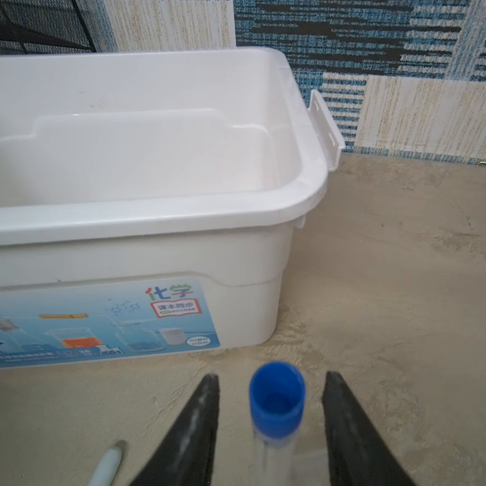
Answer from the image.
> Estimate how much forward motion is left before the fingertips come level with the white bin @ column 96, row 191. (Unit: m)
0.272 meters
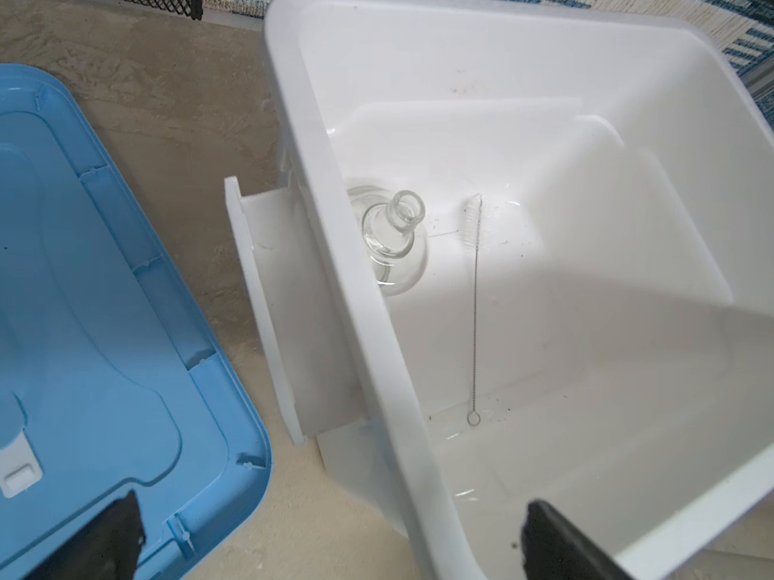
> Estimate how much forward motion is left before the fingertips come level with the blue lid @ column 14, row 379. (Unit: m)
0.126 meters
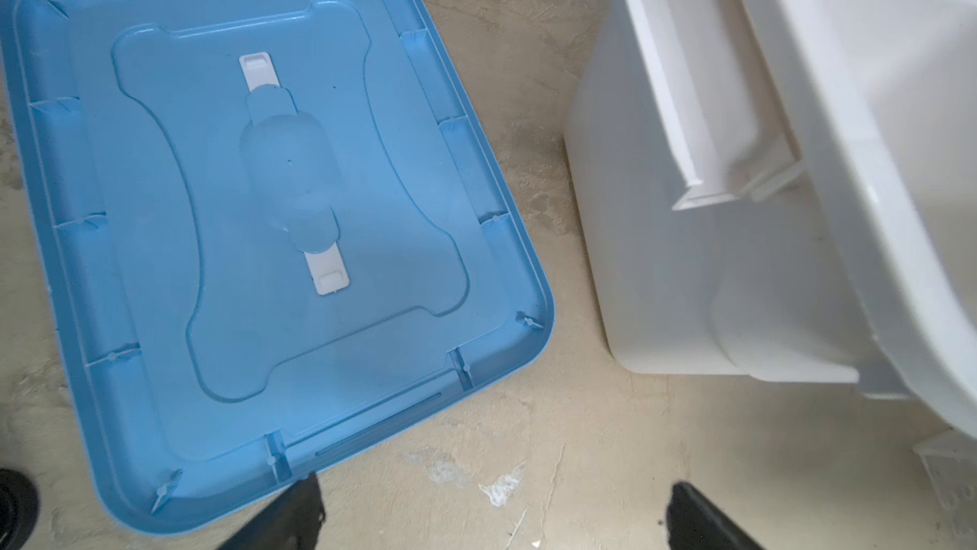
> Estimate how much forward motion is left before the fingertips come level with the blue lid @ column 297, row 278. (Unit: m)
0.134 meters
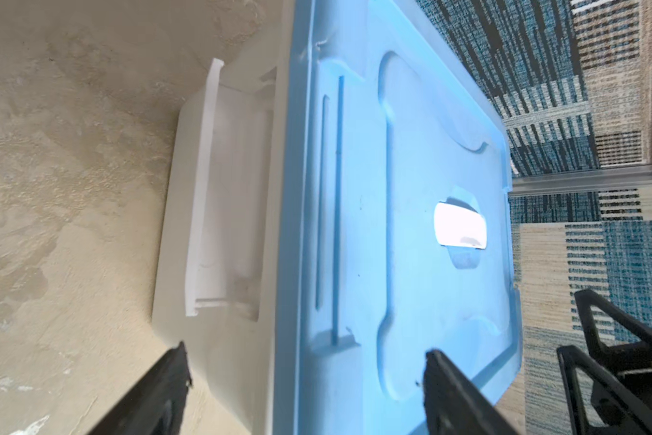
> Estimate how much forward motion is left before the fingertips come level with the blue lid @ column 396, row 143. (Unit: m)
0.095 meters
